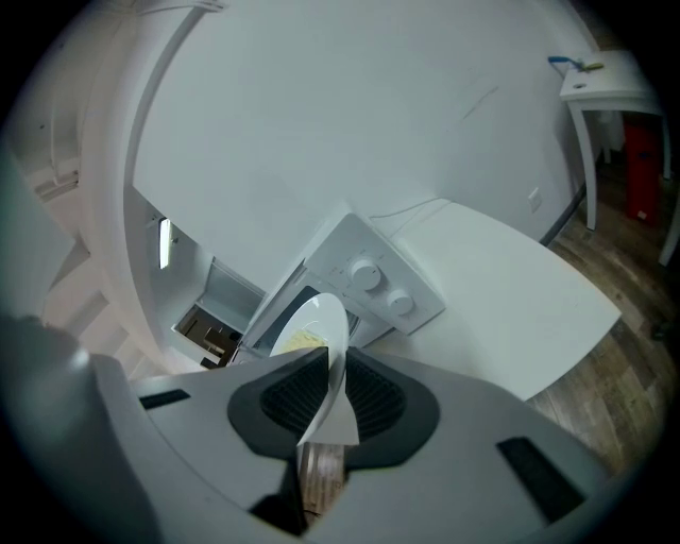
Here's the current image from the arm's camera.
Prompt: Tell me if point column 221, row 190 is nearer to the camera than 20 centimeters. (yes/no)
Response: no

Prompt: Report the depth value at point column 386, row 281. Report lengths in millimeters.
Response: 232 millimeters

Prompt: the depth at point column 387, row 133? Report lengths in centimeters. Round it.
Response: 43 centimeters

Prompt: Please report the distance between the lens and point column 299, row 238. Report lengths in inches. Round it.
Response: 26 inches

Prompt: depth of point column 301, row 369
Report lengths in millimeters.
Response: 77 millimeters

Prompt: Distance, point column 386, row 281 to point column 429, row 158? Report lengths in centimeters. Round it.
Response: 54 centimeters

